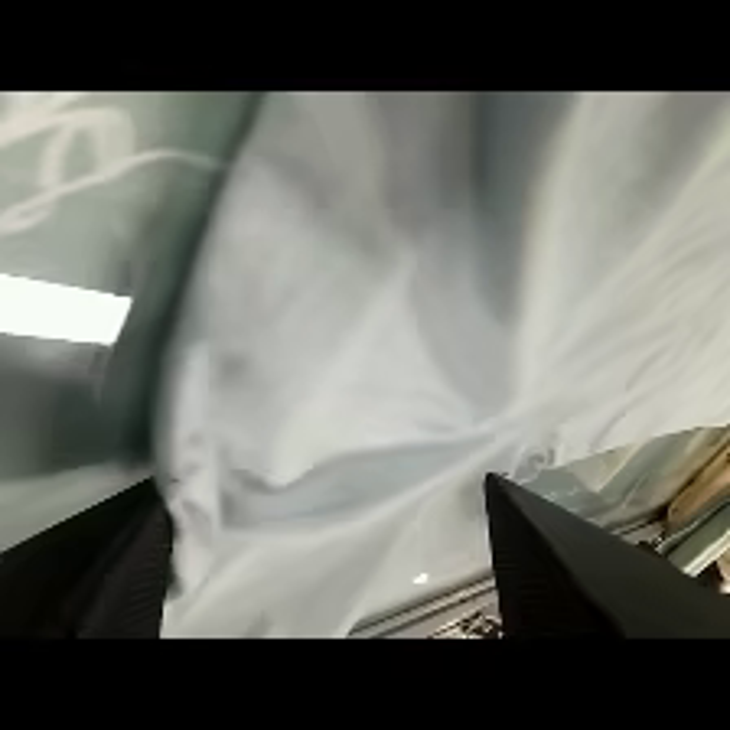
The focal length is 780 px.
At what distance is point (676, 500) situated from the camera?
639mm
